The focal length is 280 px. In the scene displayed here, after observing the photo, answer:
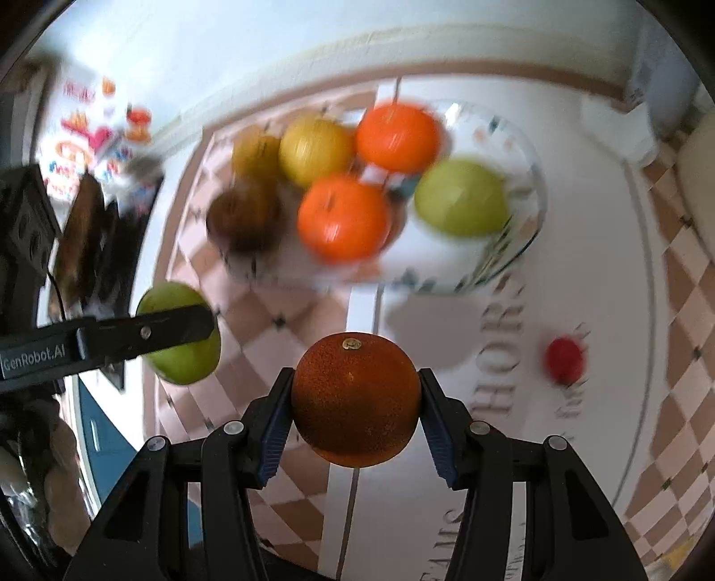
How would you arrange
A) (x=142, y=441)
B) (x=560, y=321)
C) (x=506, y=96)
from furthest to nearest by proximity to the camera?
(x=142, y=441)
(x=506, y=96)
(x=560, y=321)

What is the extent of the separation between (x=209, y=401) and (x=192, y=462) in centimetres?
22.5

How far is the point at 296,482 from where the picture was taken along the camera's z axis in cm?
20.3

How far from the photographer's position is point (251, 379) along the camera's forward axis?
23.4cm

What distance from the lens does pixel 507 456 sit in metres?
0.058

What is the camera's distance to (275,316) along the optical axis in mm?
234

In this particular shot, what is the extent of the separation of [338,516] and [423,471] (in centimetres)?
8.9

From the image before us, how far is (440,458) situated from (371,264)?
15.5cm

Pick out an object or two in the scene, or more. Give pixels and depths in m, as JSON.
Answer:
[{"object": "red cherry tomato", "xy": [564, 360], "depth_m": 0.133}, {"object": "plate", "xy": [514, 255], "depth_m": 0.171}]

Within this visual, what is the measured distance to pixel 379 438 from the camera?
90mm

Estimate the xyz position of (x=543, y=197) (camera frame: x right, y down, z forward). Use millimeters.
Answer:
(145, -82, 166)

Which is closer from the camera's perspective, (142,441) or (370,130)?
(370,130)

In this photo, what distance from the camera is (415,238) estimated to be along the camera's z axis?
7.60 inches

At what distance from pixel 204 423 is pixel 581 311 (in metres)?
0.363

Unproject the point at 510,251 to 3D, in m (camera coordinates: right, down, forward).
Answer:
(0.110, -0.037, 0.172)

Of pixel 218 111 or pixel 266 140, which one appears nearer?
pixel 266 140

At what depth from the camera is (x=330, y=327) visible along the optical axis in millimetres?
213

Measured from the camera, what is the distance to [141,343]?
0.093 metres
